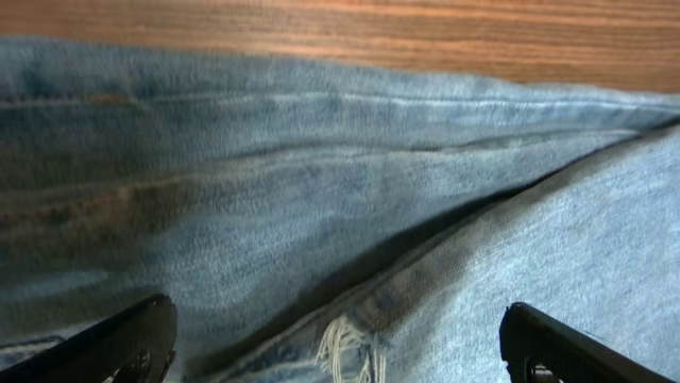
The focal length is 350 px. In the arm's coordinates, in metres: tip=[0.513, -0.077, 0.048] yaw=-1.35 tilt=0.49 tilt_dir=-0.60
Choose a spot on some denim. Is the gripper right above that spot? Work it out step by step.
Denim: at (345, 203)
Going straight down, the gripper lands at: (304, 271)
Error right in the picture ≈ 0.015 m
Error up in the picture ≈ 0.025 m
Picture right, in the arm's axes = (cos(yaw), sin(yaw)) = (cos(-1.35), sin(-1.35)) = (0.219, -0.976)
Picture up, in the arm's axes = (-sin(yaw), cos(yaw)) = (0.976, 0.219)
Move = error right × picture right + error up × picture up = 0.015 × (0.219, -0.976) + 0.025 × (0.976, 0.219) = (0.028, -0.009) m
New position = tip + move = (0.513, -0.077) + (0.028, -0.009) = (0.541, -0.086) m
Distance to move = √(0.028² + (-0.009)²) = 0.029 m
Lined up (within 0.02 m)? 0.029 ≥ 0.02, so no
